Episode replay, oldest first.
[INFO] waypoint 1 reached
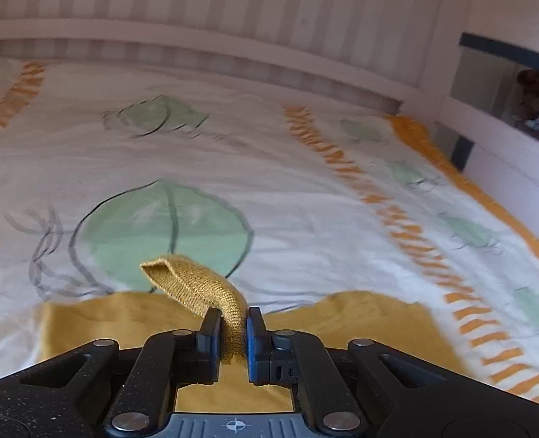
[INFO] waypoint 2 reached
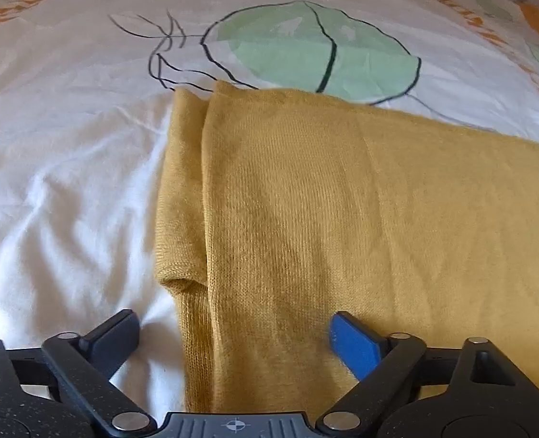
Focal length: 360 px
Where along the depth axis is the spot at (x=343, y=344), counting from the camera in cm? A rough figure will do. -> 13 cm.
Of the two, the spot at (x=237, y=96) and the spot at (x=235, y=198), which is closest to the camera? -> The spot at (x=235, y=198).
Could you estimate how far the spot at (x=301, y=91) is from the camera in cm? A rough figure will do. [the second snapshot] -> 27 cm.
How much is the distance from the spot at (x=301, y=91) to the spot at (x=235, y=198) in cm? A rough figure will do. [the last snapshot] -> 13 cm.
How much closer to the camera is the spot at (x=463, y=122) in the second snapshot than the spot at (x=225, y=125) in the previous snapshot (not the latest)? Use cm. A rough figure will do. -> 60 cm.
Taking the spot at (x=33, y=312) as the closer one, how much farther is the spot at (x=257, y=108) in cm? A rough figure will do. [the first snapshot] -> 80 cm.
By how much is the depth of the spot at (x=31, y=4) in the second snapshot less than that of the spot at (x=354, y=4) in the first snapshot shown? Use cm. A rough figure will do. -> 76 cm.
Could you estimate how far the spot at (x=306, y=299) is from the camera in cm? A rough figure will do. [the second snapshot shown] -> 15 cm.
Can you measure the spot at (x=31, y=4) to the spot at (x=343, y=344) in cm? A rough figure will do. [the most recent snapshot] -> 57 cm.
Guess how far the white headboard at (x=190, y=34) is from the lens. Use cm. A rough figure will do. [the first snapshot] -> 102 cm.
